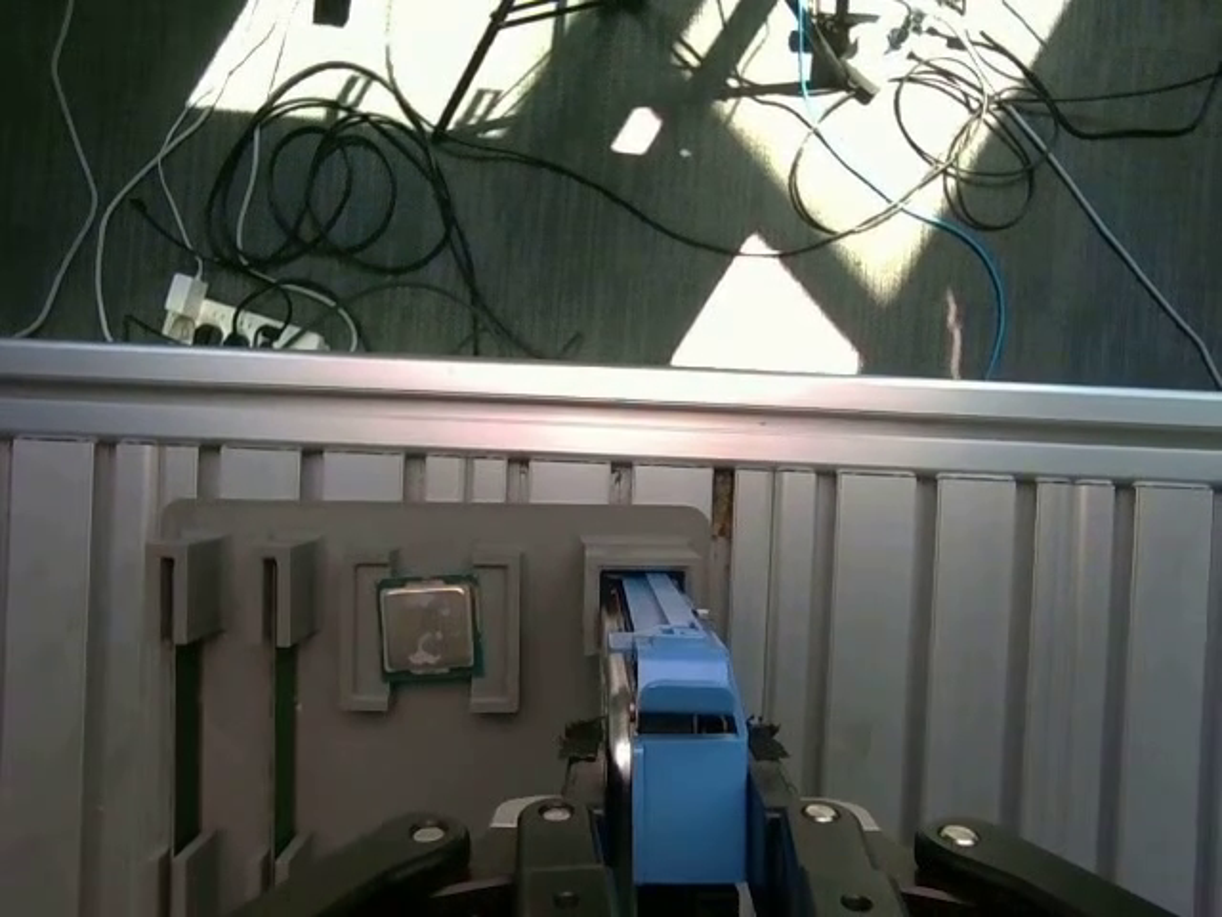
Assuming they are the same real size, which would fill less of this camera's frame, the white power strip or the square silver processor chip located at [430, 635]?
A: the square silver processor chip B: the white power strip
B
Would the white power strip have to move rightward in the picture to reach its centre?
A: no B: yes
B
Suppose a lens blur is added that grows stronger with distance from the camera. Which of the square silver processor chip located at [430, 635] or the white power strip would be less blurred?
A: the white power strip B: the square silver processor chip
B
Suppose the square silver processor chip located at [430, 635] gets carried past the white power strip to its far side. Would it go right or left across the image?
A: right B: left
B
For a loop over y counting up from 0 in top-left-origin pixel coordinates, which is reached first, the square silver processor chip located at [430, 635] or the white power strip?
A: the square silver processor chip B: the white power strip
B
